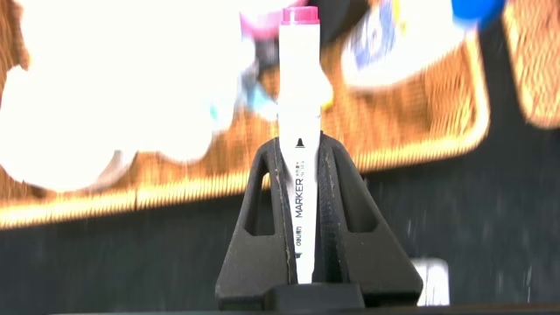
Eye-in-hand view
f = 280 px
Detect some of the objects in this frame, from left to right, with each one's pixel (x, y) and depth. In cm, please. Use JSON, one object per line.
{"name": "white plastic object", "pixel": [185, 135], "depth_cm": 20.0}
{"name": "white plastic object", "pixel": [248, 58], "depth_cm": 20.1}
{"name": "pink object", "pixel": [264, 25], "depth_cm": 20.3}
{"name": "pink object", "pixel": [295, 16], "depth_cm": 8.9}
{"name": "white plastic object", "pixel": [395, 40], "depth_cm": 18.0}
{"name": "wicker basket", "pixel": [442, 112], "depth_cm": 24.8}
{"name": "wicker basket", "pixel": [532, 28], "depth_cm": 28.0}

